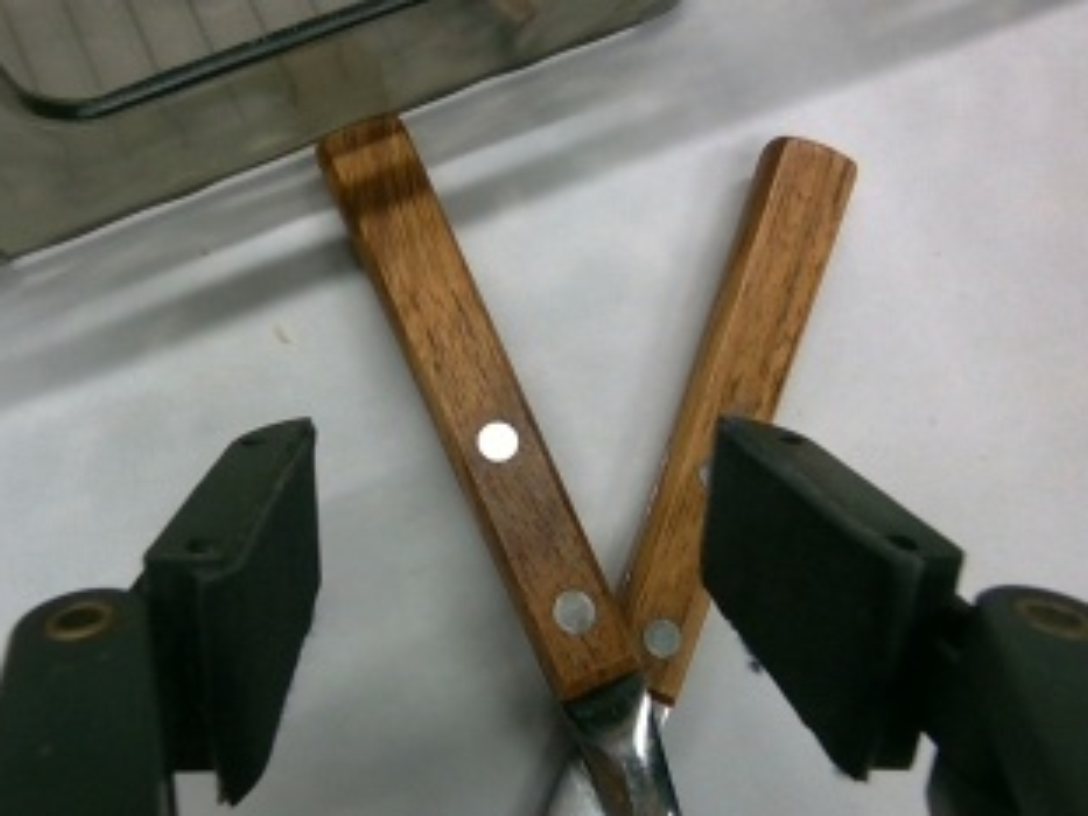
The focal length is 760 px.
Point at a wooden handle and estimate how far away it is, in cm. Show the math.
Position in the image: (407, 250)
Opposite edges: (353, 128), (601, 685)
Size in pixels = √((601 − 353)² + (685 − 128)²) = 610 px
True size ≈ 9.8 cm
Depth = focal length × true size / size in pixels = 760 × 9.8 / 610 = 12.2 cm
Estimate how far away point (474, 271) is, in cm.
13.6
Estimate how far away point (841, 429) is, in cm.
13.5
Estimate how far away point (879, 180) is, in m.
0.144
